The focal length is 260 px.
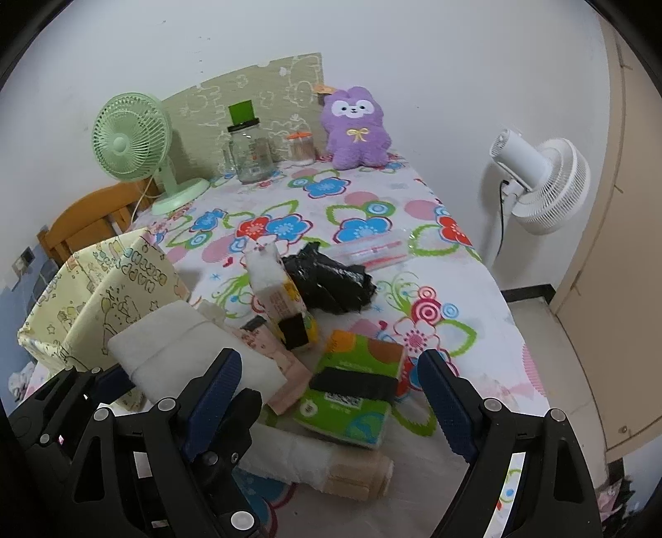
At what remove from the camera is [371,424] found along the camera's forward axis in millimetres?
130

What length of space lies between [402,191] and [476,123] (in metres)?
0.430

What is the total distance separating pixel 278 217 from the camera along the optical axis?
37.2 cm

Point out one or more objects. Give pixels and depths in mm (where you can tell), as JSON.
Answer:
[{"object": "box", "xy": [104, 290]}, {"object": "cloth", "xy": [182, 348], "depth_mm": 118}, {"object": "green tissue pack", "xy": [356, 389], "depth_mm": 147}, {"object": "beige rolled towel", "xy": [323, 468], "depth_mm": 119}, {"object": "white fan", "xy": [538, 178]}]

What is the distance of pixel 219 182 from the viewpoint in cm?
58.4

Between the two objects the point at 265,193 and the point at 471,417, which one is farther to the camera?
the point at 265,193

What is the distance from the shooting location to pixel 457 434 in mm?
67

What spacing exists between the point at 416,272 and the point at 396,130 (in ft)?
1.651

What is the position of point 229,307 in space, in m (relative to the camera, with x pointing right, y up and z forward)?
(-0.103, -0.025, 0.248)

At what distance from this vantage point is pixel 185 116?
1.652 ft

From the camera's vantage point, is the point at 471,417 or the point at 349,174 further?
the point at 349,174

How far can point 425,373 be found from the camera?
0.336ft

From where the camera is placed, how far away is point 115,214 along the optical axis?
0.650m

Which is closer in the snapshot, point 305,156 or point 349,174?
point 349,174

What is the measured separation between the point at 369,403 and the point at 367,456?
0.033 meters

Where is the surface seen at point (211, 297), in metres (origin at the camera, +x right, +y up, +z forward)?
(-0.131, -0.016, 0.262)

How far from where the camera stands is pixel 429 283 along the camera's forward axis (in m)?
0.234

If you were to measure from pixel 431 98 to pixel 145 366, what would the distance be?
738 millimetres
